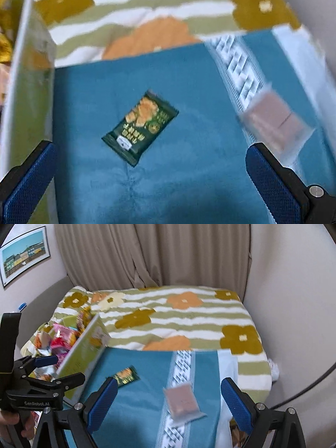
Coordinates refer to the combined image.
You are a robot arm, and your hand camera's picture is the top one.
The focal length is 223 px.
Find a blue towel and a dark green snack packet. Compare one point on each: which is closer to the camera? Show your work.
Blue towel: at (171, 220), depth ≈ 21.4 cm
Dark green snack packet: at (141, 126), depth ≈ 26.6 cm
Compare the depths: 21.4 < 26.6
Closer: blue towel
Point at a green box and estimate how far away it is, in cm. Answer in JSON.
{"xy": [27, 91], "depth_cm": 19.8}
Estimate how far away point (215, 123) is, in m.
0.278
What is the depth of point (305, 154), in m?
0.246
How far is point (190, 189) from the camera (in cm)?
23.4
